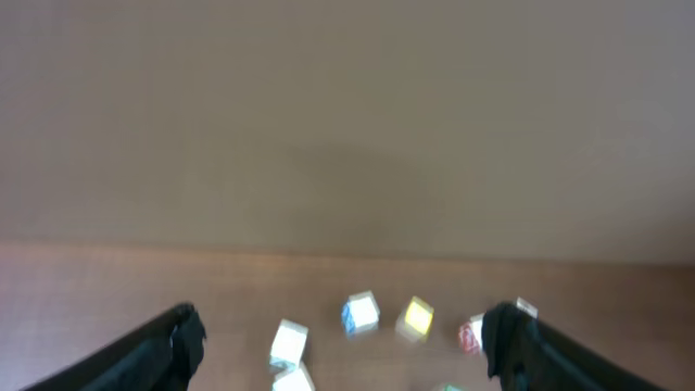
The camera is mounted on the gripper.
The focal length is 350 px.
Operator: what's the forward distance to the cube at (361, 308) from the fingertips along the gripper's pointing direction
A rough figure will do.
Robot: Estimated 0.23 m.
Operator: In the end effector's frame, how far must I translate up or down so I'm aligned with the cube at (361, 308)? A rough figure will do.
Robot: It's 0.22 m down in the gripper's frame.
